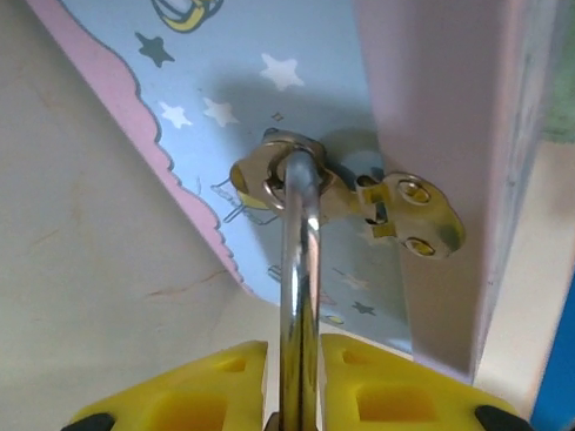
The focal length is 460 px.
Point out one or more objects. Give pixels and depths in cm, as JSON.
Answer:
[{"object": "silver shackle", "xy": [300, 260], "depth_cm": 7.4}, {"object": "starry blue tin", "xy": [261, 36], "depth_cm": 6.2}, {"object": "brass hasp", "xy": [285, 168], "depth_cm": 8.0}]

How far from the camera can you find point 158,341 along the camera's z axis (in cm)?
14.0

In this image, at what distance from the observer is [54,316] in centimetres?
10.7

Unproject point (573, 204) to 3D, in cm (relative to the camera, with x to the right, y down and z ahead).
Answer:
(36.4, -1.4, 58.5)

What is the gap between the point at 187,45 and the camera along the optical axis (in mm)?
68

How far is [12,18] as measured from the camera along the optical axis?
80 mm

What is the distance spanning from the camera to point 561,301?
571 mm

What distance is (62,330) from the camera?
110 millimetres

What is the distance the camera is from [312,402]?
7.4 cm

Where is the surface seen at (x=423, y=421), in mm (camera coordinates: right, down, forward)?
(20, 31, 71)

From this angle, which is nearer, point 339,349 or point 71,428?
point 71,428

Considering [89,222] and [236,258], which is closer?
[89,222]

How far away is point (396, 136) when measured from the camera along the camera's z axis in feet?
0.208

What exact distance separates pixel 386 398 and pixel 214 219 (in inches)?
2.52

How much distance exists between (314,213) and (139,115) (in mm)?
42

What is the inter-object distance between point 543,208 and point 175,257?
1.935 feet

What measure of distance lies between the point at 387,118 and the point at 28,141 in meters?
0.070

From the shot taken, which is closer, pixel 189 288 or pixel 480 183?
pixel 480 183
